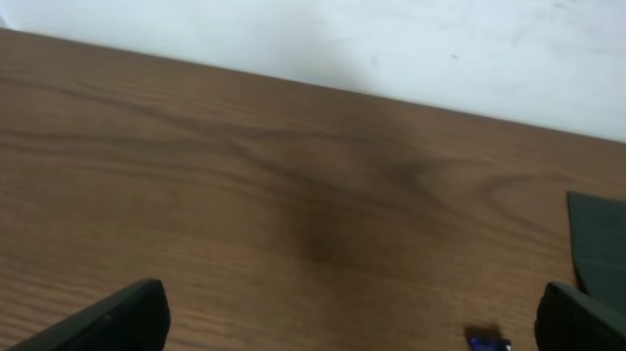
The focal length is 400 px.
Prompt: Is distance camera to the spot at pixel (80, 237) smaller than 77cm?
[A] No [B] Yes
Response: [B]

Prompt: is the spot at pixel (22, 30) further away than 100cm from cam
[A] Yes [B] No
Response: [B]

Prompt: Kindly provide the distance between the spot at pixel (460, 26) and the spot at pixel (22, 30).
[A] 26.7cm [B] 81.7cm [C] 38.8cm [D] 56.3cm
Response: [D]

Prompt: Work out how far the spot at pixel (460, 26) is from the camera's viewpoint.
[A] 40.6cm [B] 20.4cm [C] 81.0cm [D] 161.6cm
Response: [A]

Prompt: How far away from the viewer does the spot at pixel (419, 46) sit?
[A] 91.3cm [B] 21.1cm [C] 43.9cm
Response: [C]

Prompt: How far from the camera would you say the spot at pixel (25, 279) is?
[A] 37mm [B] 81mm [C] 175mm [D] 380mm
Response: [D]

